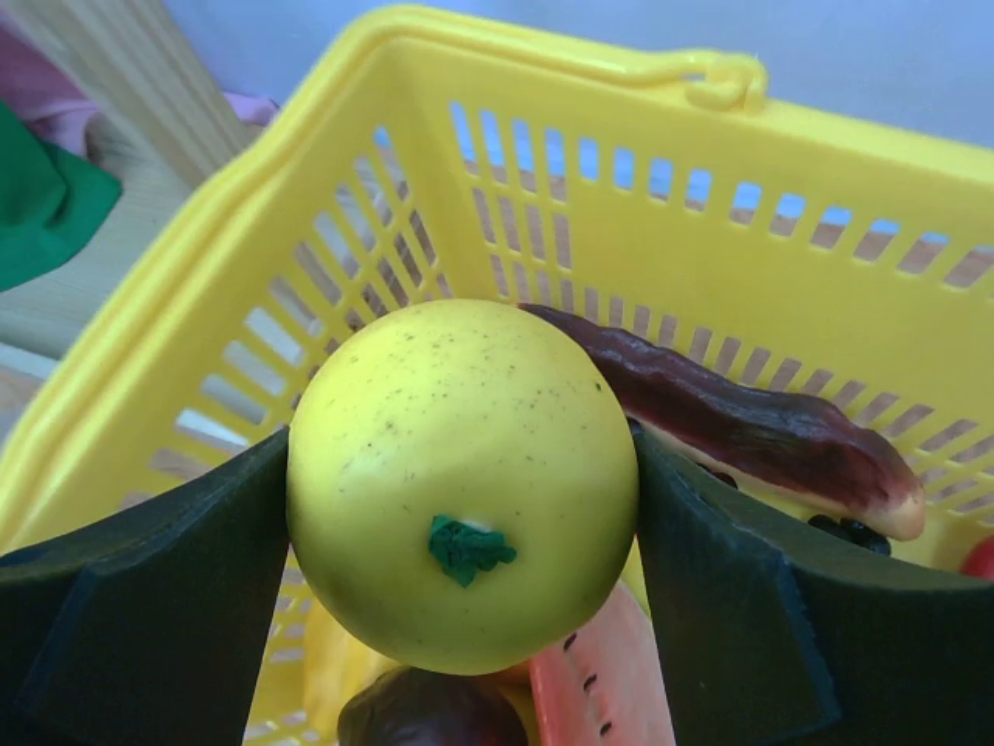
- Let's figure out how wide the yellow fruit located at <460, 423> is. (Unit: mm)
- 70 mm wide.
